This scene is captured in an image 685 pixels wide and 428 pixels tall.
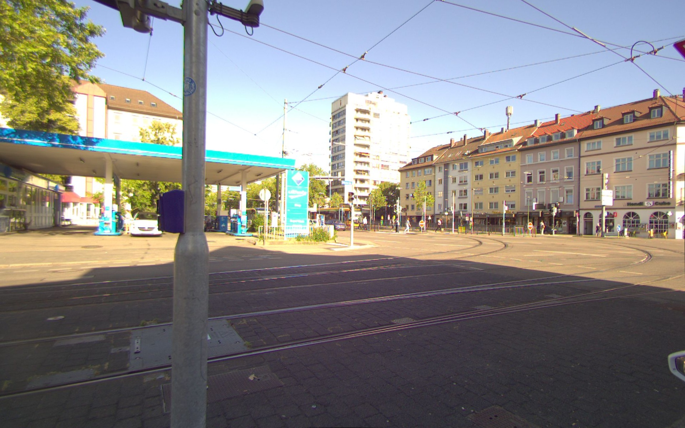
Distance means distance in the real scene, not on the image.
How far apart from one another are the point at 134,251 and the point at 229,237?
26.6 feet

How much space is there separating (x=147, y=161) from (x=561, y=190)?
58.8 metres

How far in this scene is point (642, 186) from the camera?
1881 inches

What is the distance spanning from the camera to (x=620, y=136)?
165 feet

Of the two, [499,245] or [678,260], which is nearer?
[678,260]

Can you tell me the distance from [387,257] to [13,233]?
1979 centimetres

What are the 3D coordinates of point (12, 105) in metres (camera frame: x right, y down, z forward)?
(-38.96, -12.46, 41.10)

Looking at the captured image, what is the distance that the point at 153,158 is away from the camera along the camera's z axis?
22.3m

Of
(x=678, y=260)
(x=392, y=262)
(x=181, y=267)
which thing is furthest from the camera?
(x=678, y=260)

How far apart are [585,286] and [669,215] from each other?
52.9 meters

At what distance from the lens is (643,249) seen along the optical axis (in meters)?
17.2

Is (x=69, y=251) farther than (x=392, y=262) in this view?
Yes

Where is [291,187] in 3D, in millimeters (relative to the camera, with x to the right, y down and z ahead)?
(-3030, -1562, 19793)

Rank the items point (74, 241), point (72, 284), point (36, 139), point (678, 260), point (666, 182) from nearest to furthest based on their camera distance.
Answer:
point (72, 284) → point (678, 260) → point (74, 241) → point (36, 139) → point (666, 182)

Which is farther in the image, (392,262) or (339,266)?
(392,262)

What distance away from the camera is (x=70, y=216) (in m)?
40.3

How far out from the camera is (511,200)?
6475 cm

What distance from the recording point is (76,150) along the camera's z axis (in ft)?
64.9

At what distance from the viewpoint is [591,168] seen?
53.4 metres

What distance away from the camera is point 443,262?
11066mm

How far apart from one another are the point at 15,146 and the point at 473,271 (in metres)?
23.7

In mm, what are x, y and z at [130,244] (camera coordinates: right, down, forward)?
(-9582, 1195, 15689)

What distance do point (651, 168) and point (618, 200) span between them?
5.49 m
